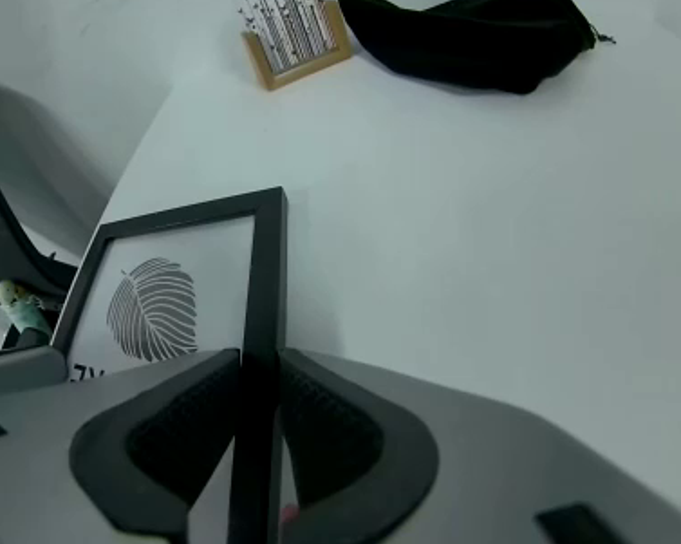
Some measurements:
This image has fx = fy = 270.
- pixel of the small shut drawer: not in the image
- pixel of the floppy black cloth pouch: (474, 35)
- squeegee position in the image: no squeegee in this image
